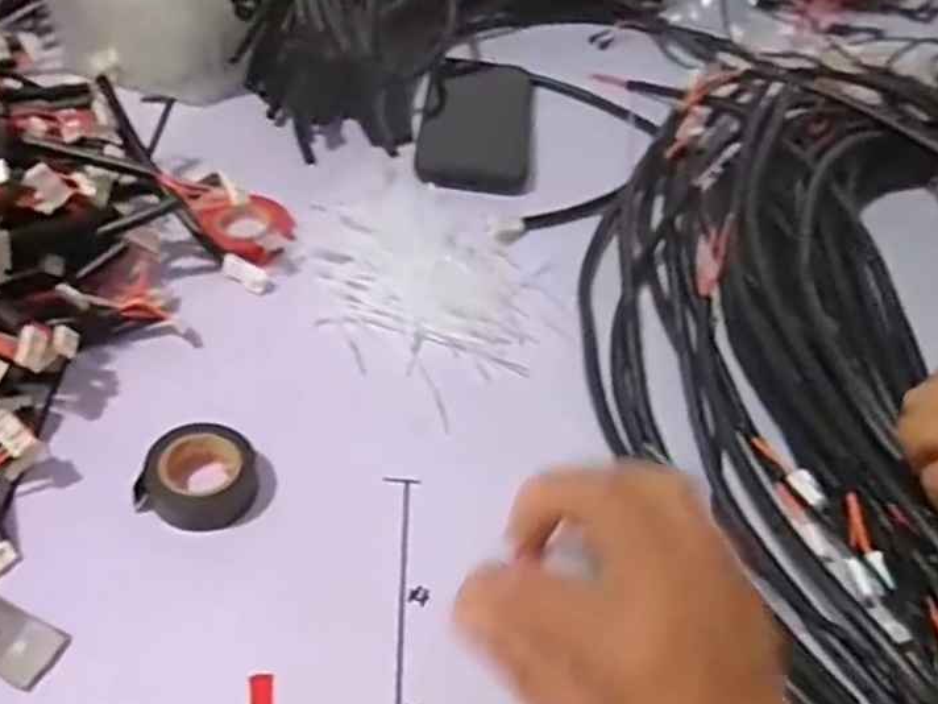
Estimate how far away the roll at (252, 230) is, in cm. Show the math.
Opposite edges: (196, 217), (293, 217)
Physical span ~ 6.0 cm
Span in the image = 293 - 196 = 97 px
Focal length ~ 860 px
Depth = focal length * physical span / span in the image = 860 * 6.0 / 97 = 53.2 cm
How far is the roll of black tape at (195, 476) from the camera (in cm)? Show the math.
Opposite edges: (133, 486), (259, 486)
Physical span ~ 6.0 cm
Span in the image = 259 - 133 = 126 px
Depth = focal length * physical span / span in the image = 860 * 6.0 / 126 = 41.0 cm
